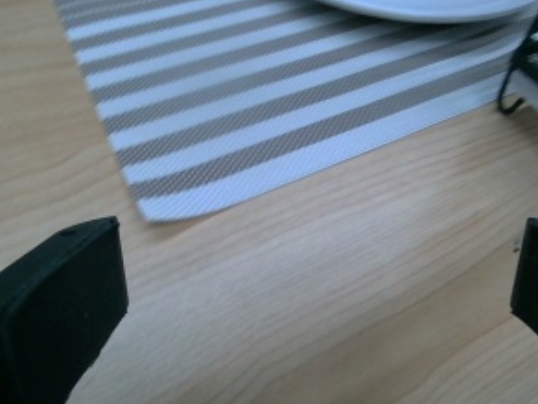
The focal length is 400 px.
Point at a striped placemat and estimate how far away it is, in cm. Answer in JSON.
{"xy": [255, 83], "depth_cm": 20.1}
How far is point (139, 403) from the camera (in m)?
0.119
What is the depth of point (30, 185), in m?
0.161
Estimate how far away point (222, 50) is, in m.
0.216
